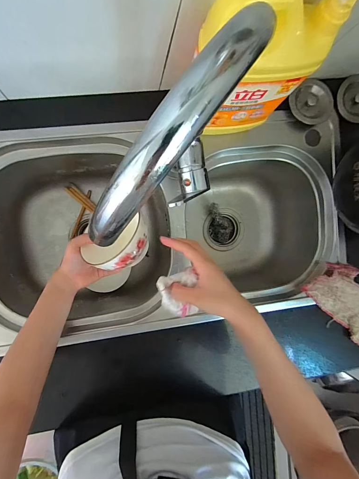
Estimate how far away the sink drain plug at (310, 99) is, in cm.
47.7
